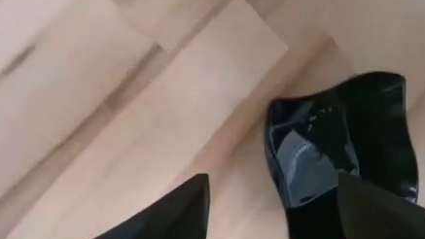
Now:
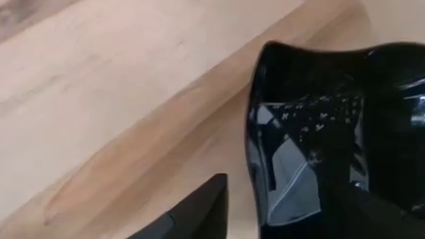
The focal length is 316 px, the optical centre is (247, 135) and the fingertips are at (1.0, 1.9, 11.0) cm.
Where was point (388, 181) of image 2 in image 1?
[373, 167]
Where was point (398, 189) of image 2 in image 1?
[378, 171]
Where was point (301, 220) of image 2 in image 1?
[312, 200]
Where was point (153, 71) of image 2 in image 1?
[198, 117]
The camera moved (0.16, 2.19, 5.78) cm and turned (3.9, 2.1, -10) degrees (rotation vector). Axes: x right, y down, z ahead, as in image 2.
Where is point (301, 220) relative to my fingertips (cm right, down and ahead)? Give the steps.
Same point in image 1: (312, 200)
Lens distortion: small, but there's too little parallax to triangulate reliably
Depth by eye ≈ 9.8 cm
Right of the camera = (x − centre x) × depth ÷ focal length = (301 − 247) × 9.8 ÷ 316 = 1.7 cm
Down from the camera = (y − centre y) × depth ÷ focal length = (220 − 135) × 9.8 ÷ 316 = 2.6 cm
Offset = (right, down, depth) − fingertips = (1.7, 2.6, 9.8) − (1.0, 1.9, 11.0) = (0.7, 0.7, -1.2) cm
Between the fingers? yes
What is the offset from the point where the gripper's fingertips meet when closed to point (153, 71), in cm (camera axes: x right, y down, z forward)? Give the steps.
Same point in image 1: (198, 117)
Lens distortion: small
Without the rotation = (198, 117) rotated by (-3.9, -2.1, 10) degrees = (188, 129)
Disparity in y = 129 − 71 = 58 px
Pixels from centre = 129 − 135 = -6 px
Depth = (focal length × move down − pixels from centre × move ahead) ÷ disparity = (316 × 2.19 − (-6) × 5.78) ÷ 58 = (692.04 − (-34.68)) ÷ 58 = 726.72 ÷ 58 = 12.5 cm
Right of the camera = (x − centre x) × depth ÷ focal length = (153 − 247) × 12.5 ÷ 316 = -3.7 cm
Down from the camera = (y − centre y) × depth ÷ focal length = (71 − 135) × 12.5 ÷ 316 = -2.5 cm
Offset = (right, down, depth) − fingertips = (-3.7, -2.5, 12.5) − (1.0, 1.9, 11.0) = (-4.7, -4.4, 1.5) cm
Between the fingers? no
